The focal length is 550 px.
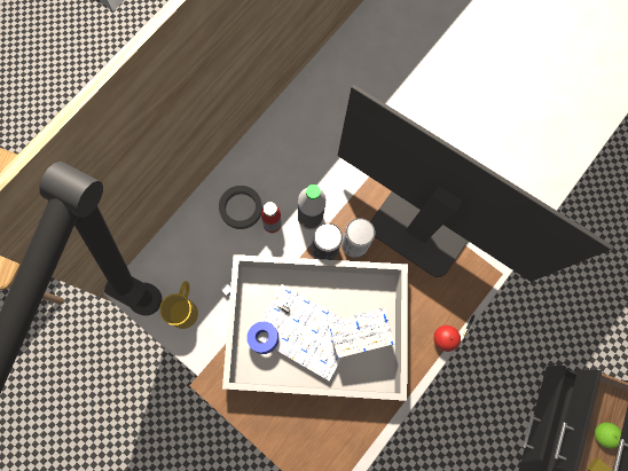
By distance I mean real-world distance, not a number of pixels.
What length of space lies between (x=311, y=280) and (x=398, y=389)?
1.041ft

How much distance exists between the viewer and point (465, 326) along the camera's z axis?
132.7cm

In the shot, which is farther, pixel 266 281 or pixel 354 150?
pixel 266 281

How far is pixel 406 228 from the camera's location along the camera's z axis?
1370 millimetres

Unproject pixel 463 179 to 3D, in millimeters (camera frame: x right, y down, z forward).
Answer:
(273, -103, 1036)

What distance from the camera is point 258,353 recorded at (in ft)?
4.104

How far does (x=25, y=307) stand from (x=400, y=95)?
1.065m

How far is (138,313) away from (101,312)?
3.271ft

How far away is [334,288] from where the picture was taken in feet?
4.375

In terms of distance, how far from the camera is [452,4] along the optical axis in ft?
5.068

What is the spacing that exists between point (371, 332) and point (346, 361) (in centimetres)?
13.1

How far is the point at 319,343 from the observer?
1277 millimetres

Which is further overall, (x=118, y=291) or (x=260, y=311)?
(x=260, y=311)

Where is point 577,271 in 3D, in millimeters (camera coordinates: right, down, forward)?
(1043, 142, 2277)

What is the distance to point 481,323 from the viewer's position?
7.248 ft

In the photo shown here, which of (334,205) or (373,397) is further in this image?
(334,205)

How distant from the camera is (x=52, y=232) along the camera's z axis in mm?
740
